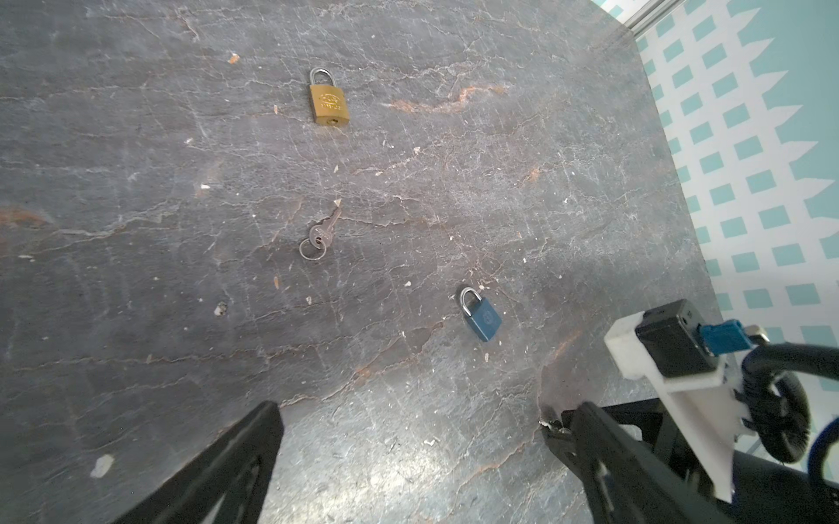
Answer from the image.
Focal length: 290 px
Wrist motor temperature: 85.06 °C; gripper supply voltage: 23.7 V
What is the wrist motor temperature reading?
85.06 °C
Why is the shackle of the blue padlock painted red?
It isn't red; it's silver metal.
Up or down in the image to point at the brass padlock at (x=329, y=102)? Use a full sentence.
As shown by the wrist cam, the gripper reaches the brass padlock at (x=329, y=102) in aim by moving up.
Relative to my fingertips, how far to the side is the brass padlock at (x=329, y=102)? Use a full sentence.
I need to move sideways to line up with the brass padlock at (x=329, y=102), and the move is 67 mm left.
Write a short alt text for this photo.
Two padlocks and some keys on a ring lie on a dark, veined tabletop, with gripper fingers at the bottom edge.
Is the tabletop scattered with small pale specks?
Yes, it is.
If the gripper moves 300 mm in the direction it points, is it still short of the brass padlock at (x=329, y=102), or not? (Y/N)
N
